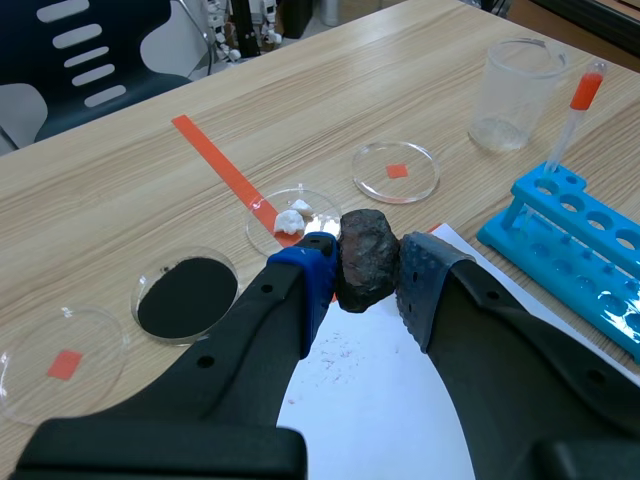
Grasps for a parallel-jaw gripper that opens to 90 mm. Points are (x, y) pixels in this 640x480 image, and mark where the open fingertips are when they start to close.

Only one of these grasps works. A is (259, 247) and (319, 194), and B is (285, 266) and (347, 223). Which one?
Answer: A

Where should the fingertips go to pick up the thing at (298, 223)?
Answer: [[262, 242], [324, 204]]

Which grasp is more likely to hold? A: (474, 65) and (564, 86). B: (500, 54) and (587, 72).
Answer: A

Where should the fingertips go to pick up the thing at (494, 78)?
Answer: [[473, 67], [564, 88]]

